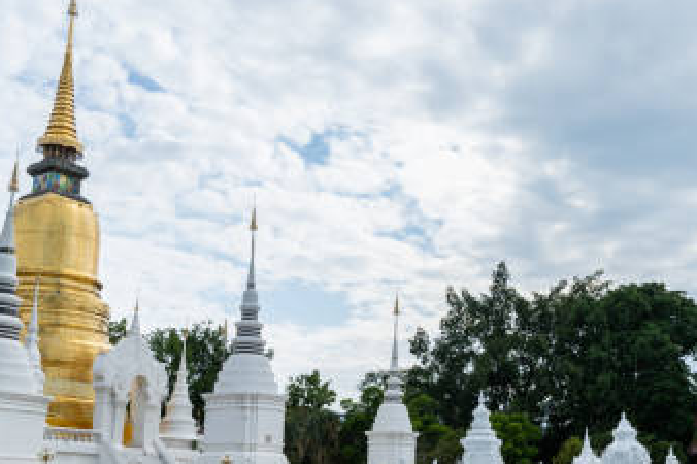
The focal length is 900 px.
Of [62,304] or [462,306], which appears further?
[462,306]

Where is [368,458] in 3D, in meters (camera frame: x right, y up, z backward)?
(1.10, -12.46, -48.99)

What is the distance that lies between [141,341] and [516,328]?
1326 inches

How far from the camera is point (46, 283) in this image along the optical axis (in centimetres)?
4707

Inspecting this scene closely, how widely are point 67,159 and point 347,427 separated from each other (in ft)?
71.5

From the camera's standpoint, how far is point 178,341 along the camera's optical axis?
72.5 meters

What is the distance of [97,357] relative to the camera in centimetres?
4291

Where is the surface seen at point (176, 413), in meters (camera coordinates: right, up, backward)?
(-9.07, -9.72, -48.99)

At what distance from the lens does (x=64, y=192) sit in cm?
5001

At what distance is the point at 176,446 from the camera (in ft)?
156

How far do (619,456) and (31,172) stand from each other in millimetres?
34462

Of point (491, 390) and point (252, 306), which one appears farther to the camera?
point (491, 390)

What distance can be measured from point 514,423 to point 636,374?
43.1ft

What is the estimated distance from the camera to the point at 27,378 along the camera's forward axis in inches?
1348

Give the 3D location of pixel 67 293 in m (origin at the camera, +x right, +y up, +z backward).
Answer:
(-14.03, -3.18, -47.25)

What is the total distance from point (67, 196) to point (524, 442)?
29672mm

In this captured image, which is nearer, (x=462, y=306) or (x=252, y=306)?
(x=252, y=306)

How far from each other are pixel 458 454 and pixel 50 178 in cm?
2703

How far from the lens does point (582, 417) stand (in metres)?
62.3

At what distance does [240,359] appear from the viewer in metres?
42.5

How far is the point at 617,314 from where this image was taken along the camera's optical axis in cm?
6289
